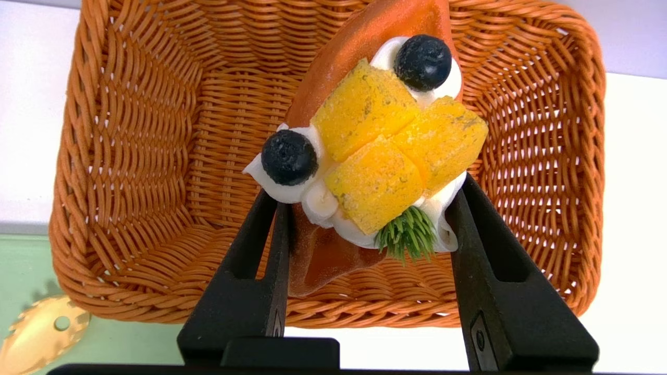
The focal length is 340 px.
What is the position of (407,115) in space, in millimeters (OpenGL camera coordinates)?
(18, 19, -88)

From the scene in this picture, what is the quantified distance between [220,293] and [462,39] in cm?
21.9

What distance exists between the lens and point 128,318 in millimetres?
161

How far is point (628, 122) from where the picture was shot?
314 millimetres

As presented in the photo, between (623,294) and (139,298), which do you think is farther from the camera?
(623,294)

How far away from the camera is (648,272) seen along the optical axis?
302 mm

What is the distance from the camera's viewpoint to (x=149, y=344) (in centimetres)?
23.8

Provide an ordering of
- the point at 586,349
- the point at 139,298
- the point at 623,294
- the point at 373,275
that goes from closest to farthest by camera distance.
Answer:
the point at 586,349
the point at 139,298
the point at 373,275
the point at 623,294

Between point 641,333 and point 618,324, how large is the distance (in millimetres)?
24

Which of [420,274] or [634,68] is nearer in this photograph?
[420,274]

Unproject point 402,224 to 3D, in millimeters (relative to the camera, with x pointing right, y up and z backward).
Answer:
(19, -10, -96)

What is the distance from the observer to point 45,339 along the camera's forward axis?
223 mm

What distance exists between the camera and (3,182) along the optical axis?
23.6 centimetres

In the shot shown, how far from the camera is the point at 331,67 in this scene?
102mm

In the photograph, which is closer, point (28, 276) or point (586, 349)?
point (586, 349)

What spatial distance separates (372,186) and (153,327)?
0.228m

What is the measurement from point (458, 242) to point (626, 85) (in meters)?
0.342

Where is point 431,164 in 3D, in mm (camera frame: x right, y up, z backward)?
(25, 7, -90)

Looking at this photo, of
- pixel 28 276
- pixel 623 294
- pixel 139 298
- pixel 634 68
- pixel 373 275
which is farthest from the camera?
pixel 634 68

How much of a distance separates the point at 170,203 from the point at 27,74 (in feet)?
0.484

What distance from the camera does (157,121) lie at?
212mm

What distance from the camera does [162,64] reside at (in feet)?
0.694

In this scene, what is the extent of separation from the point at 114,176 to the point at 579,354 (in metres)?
0.208
